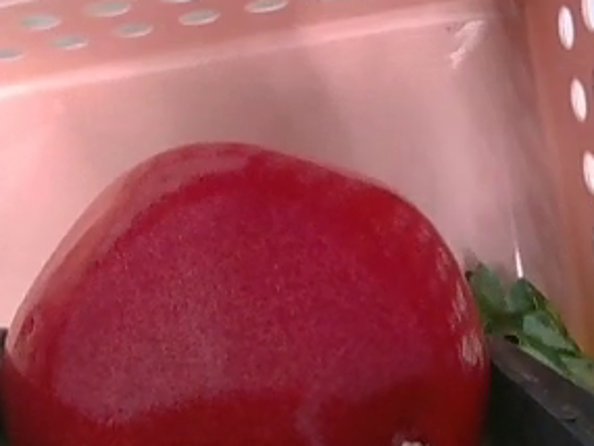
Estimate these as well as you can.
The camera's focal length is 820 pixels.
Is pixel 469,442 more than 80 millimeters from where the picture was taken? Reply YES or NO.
YES.
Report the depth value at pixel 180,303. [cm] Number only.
10.2
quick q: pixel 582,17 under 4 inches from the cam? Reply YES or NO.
NO.
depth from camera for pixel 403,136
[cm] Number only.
19.0
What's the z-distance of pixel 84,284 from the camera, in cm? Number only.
10.7
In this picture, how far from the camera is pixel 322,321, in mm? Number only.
103
